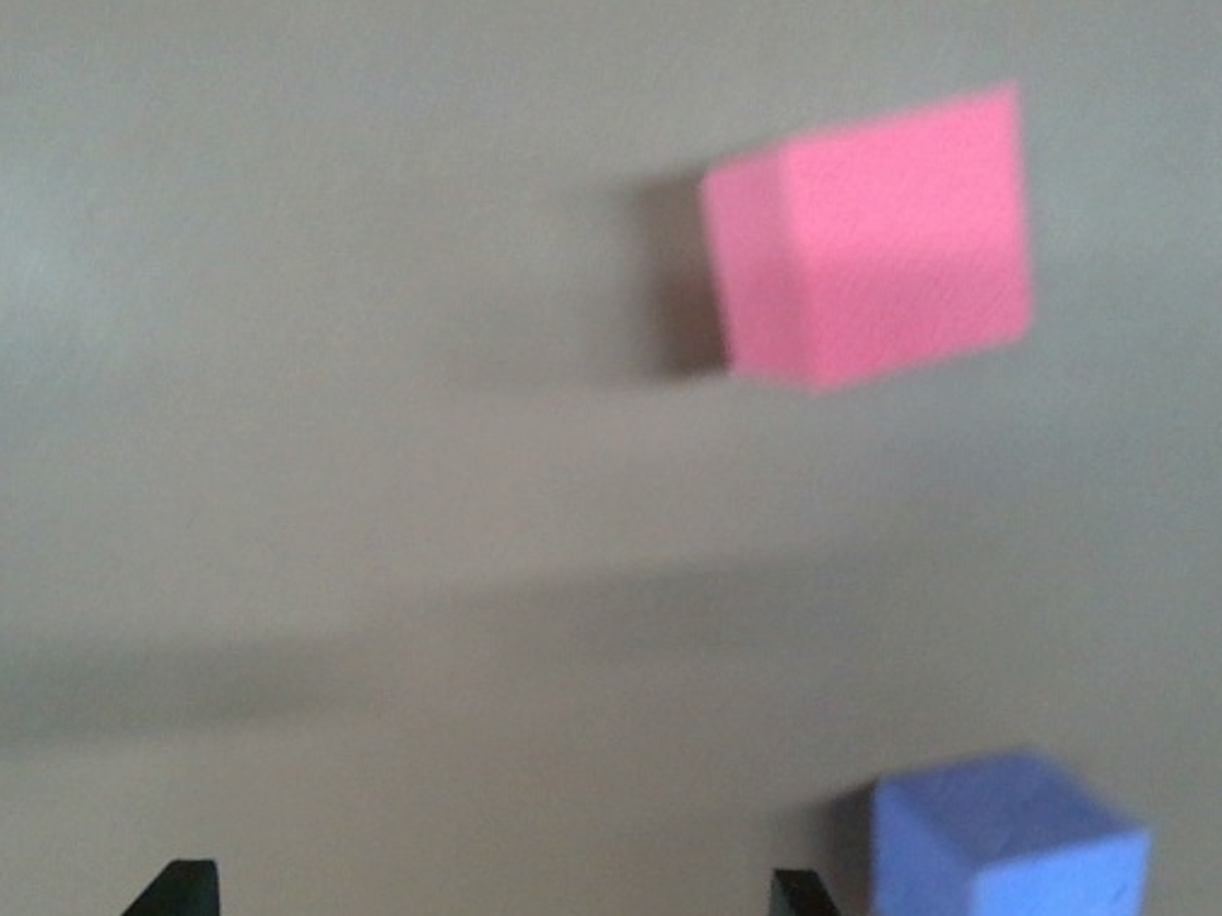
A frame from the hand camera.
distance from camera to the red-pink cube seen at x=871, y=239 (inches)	9
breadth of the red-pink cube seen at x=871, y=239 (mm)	82
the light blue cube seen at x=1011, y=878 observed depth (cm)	28
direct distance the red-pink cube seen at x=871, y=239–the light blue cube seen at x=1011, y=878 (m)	0.20
